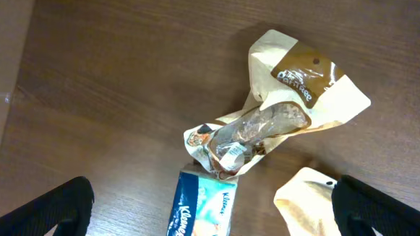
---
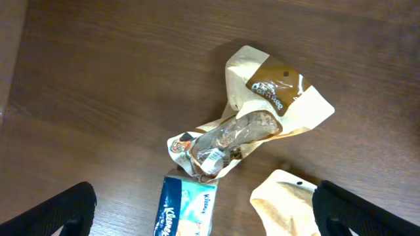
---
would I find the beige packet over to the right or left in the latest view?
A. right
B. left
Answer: A
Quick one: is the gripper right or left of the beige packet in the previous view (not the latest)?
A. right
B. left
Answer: B
